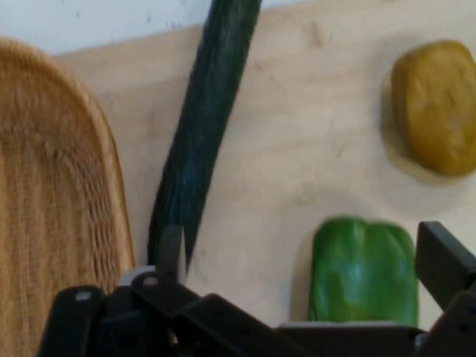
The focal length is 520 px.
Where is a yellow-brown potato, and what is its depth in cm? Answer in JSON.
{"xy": [435, 107], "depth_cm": 35.2}
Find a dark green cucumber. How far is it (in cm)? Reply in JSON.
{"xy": [209, 115], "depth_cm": 38.9}
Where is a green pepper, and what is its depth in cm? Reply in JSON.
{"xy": [362, 272], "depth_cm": 33.1}
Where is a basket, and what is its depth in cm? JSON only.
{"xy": [10, 202], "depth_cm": 42.2}
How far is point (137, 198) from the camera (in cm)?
41.2
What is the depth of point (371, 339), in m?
0.107
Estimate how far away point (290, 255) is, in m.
0.379
